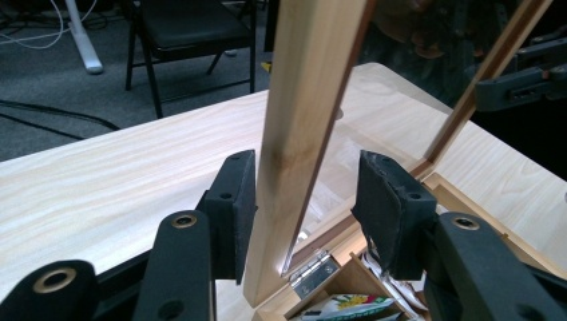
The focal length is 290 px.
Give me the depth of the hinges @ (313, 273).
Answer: 20 cm
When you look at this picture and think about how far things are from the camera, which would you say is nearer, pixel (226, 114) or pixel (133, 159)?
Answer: pixel (133, 159)
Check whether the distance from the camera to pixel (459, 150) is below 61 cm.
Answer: yes
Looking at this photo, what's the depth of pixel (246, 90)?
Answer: 156 cm
